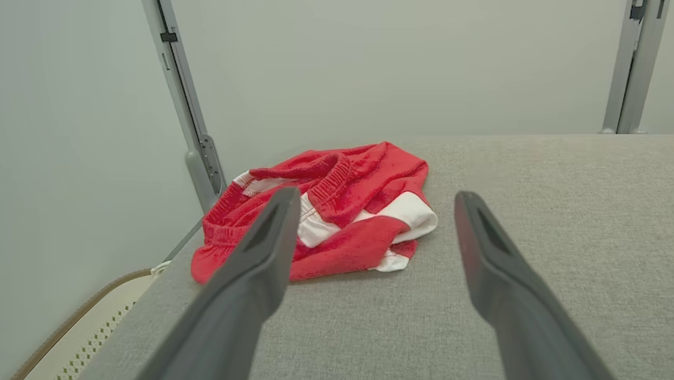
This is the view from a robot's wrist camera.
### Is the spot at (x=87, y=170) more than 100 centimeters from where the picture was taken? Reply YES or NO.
NO

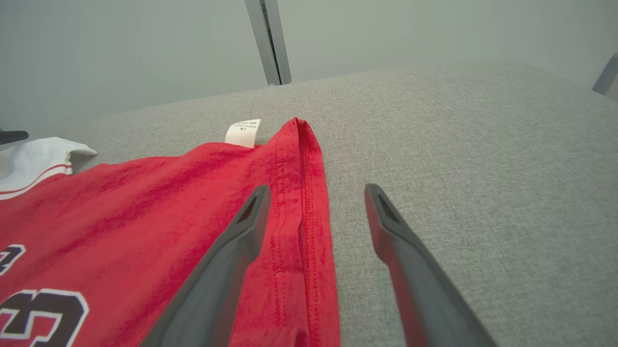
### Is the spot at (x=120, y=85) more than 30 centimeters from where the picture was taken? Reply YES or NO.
YES

